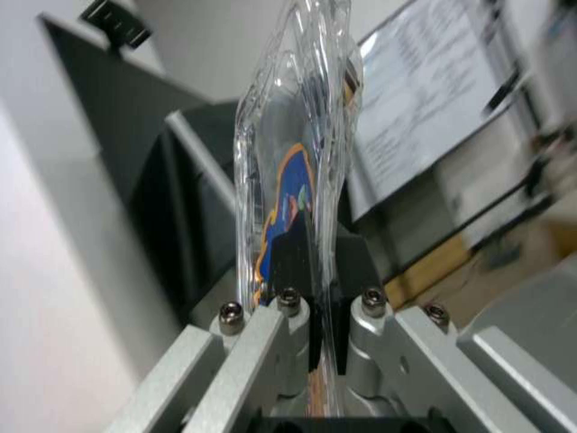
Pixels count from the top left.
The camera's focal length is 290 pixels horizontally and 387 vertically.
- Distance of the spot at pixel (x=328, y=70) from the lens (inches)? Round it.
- 5 inches
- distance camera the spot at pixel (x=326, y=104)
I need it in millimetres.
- 126 millimetres
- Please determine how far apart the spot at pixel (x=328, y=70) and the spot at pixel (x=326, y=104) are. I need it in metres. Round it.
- 0.01 metres
